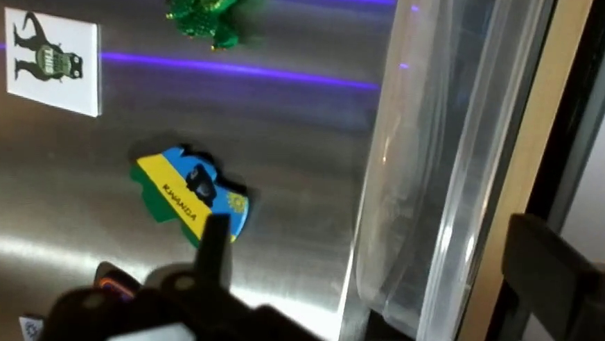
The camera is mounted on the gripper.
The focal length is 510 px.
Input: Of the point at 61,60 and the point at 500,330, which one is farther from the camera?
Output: point at 500,330
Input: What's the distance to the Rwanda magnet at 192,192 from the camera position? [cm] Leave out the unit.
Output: 26.8
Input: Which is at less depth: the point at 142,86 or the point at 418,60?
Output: point at 418,60
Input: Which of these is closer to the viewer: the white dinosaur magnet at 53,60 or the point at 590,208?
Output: white dinosaur magnet at 53,60
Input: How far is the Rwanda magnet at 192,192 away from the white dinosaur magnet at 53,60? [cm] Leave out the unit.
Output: 11.7
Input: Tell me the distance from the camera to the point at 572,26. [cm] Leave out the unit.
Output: 28.5
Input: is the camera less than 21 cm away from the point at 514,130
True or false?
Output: False
